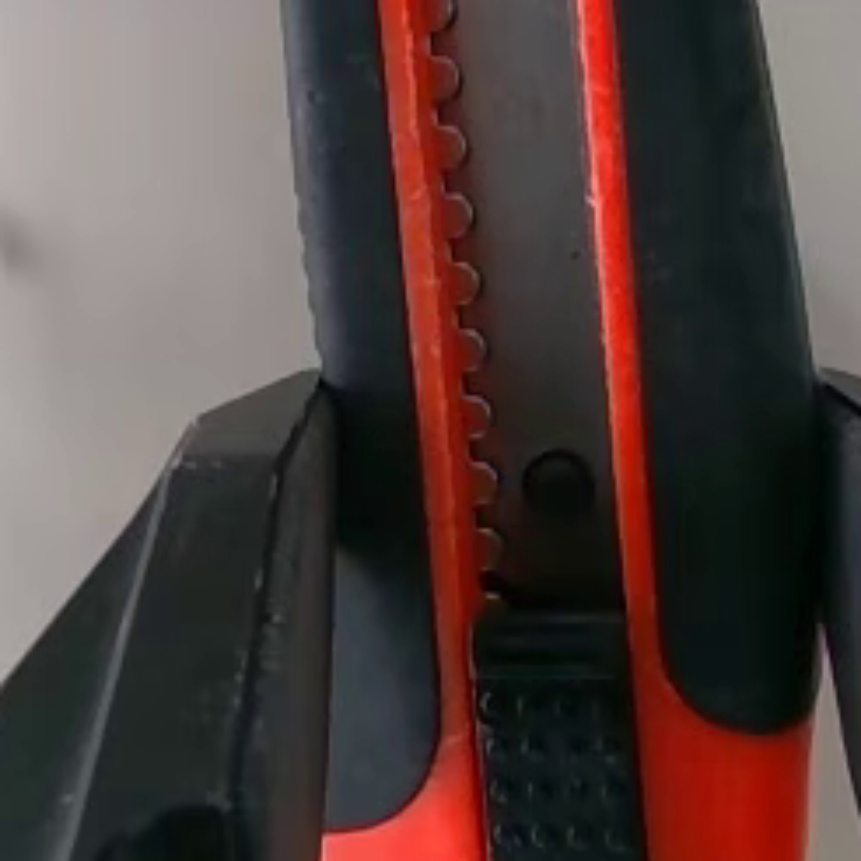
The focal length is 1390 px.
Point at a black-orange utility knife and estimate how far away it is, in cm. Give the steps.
Pixel: (540, 169)
Endpoints: (317, 323), (799, 302)
Apparent size = sqrt((799 - 317)^2 + (323 - 302)^2) = 482 px
True size: about 3.1 cm
Distance = focal length * true size / apparent size = 1390 * 3.1 / 482 = 8.9 cm
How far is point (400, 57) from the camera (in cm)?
9.1
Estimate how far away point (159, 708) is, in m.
0.064
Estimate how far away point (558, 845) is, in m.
0.093
